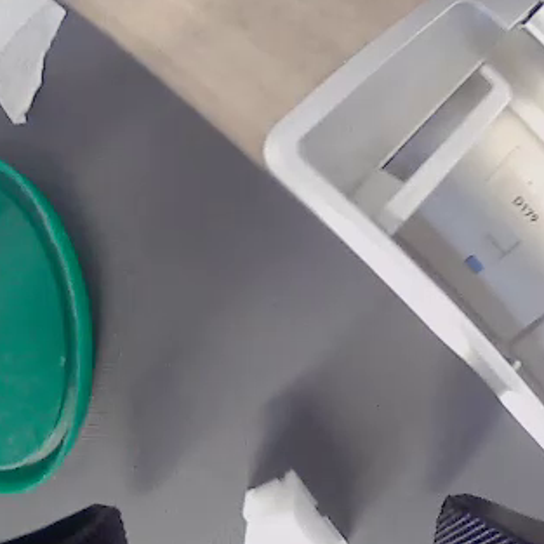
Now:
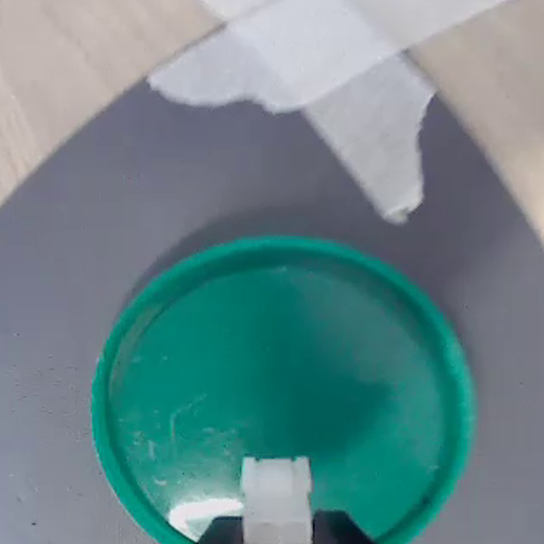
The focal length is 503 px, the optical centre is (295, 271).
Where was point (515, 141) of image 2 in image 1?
[146, 12]
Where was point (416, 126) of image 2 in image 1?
[47, 44]
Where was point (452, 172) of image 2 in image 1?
[71, 65]
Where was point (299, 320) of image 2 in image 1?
out of view
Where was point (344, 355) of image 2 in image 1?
out of view
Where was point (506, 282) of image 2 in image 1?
[119, 142]
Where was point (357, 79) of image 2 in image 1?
[17, 32]
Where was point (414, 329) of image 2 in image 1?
[20, 208]
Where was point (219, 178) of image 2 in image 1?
out of view
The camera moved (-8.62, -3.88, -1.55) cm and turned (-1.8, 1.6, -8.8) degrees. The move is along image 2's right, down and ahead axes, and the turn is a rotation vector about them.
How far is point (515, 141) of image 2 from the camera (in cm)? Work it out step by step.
Same point in image 1: (146, 12)
Lens distortion: too large to triangulate
Depth by eye ≈ 11.1 cm
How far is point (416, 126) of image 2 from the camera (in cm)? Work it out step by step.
Same point in image 1: (47, 44)
Lens distortion: too large to triangulate
Depth by eye ≈ 10.9 cm
